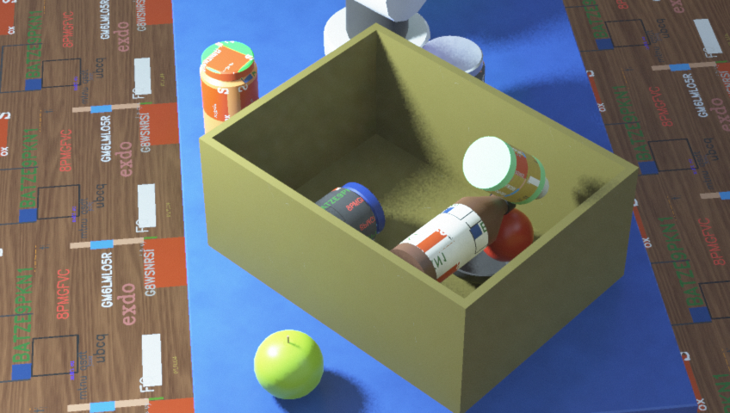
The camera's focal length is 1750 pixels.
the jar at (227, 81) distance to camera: 7 ft.
